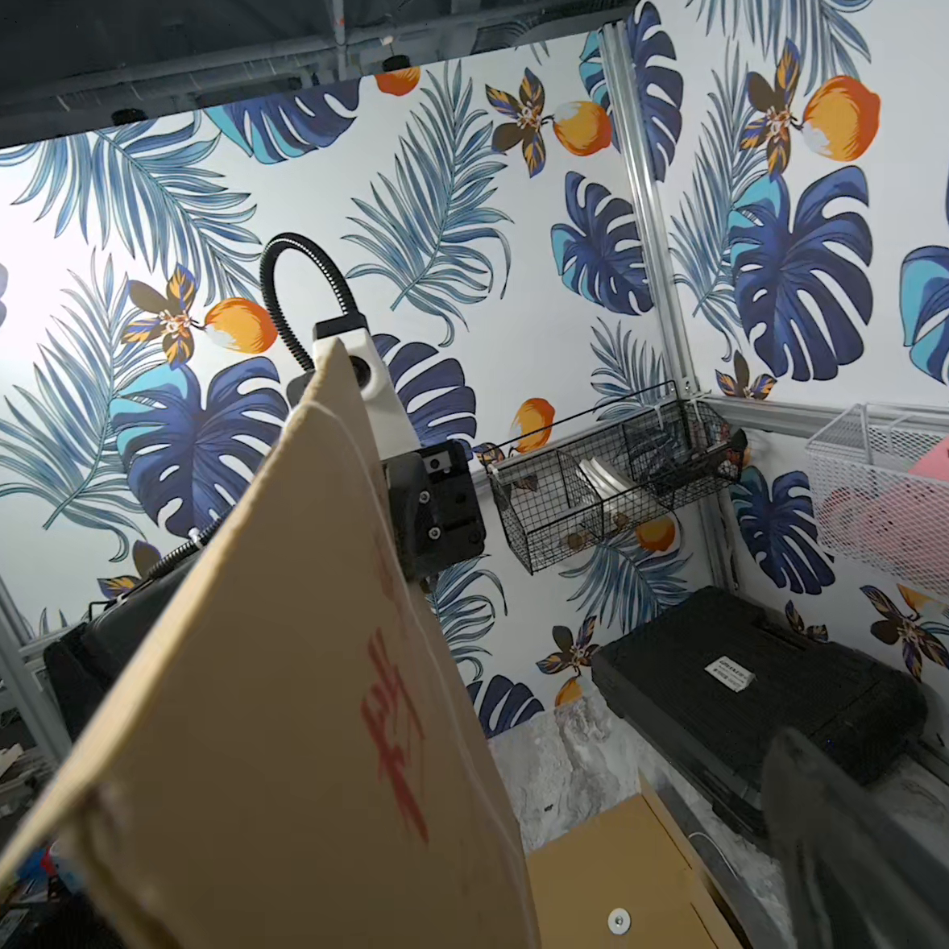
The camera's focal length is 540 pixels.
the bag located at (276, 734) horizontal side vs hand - left
